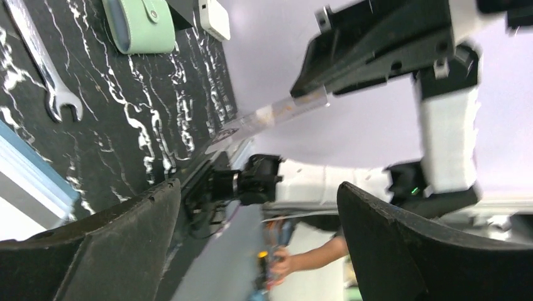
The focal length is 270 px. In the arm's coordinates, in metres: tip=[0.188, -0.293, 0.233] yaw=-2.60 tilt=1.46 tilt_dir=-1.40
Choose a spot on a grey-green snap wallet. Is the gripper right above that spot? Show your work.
Grey-green snap wallet: at (139, 18)
Spot straight below the gripper: (10, 198)
Gap right in the picture ≈ 0.078 m
Gap up in the picture ≈ 0.242 m
Picture right, in the arm's axes = (cos(yaw), sin(yaw)) = (cos(-2.60), sin(-2.60)) = (-0.857, -0.516)
Picture up, in the arm's axes = (-sin(yaw), cos(yaw)) = (0.516, -0.857)
Move = gap right × picture right + gap up × picture up = 0.078 × (-0.857, -0.516) + 0.242 × (0.516, -0.857) = (0.058, -0.248) m
New position = tip + move = (0.188, -0.293) + (0.058, -0.248) = (0.246, -0.541) m
Distance to move = √(0.058² + (-0.248)²) = 0.255 m
Lined up (within 0.02 m)? 0.255 ≥ 0.02, so no
